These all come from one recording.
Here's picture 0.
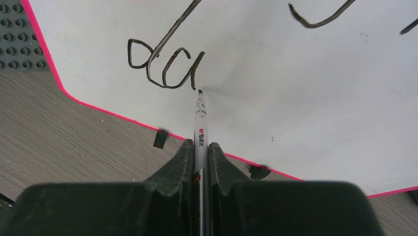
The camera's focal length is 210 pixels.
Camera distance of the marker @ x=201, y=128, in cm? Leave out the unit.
15.2
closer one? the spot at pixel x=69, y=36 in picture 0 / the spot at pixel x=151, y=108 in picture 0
spot at pixel x=69, y=36 in picture 0
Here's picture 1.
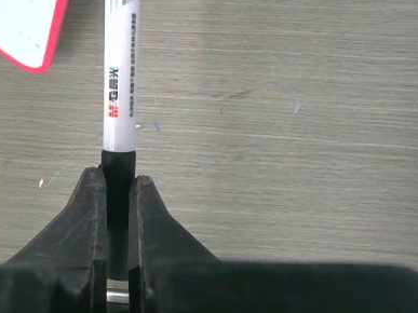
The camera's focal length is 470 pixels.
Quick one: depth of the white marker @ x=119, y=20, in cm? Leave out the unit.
12.7
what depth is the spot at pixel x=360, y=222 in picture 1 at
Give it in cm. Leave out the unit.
42.3
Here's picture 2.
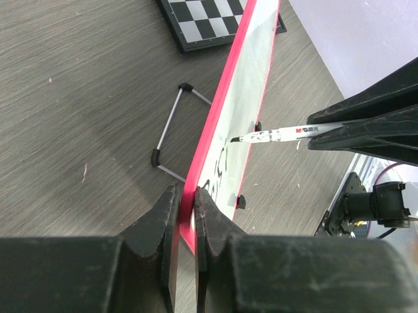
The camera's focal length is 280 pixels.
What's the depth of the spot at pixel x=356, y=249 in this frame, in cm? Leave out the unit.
3.4
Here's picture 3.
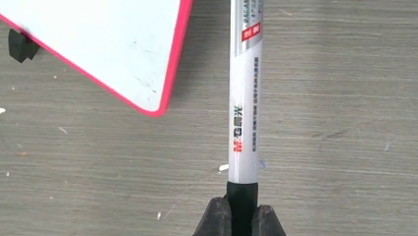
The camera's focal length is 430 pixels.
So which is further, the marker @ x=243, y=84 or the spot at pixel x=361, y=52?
spot at pixel x=361, y=52
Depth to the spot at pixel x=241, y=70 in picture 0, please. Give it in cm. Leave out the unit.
16.0
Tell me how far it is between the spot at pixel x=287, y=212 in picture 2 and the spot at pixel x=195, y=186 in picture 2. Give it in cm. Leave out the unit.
45.2
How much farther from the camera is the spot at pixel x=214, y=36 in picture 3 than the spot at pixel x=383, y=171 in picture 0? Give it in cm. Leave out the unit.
15.8
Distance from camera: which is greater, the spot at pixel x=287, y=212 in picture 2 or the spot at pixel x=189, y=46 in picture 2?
spot at pixel x=287, y=212 in picture 2
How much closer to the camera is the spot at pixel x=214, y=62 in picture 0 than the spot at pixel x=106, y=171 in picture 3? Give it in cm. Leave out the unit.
26.6
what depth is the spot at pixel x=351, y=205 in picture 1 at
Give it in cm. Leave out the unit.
41.9
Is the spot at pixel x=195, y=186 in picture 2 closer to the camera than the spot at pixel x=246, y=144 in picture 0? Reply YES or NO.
YES.
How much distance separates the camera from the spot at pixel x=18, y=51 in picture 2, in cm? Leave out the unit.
32.0
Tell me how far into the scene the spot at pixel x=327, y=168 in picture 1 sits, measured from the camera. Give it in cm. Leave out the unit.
40.8
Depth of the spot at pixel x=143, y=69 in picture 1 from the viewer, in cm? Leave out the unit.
37.7
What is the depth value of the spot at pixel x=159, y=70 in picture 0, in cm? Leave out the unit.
18.0
